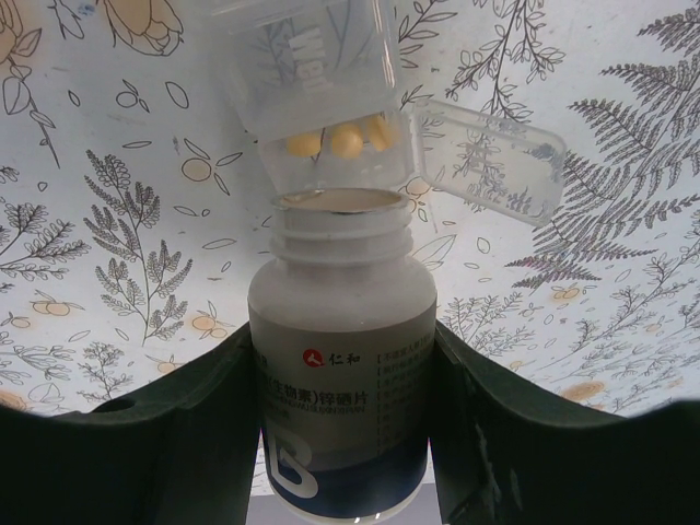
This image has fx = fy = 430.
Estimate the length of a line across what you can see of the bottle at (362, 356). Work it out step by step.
True size ≈ 4.4 cm
Edge pixels: (257, 356), (430, 356)
Size in pixels = 430 − 257 = 173 px
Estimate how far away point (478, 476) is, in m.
0.079
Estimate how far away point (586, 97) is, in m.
0.138
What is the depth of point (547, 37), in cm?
12.1
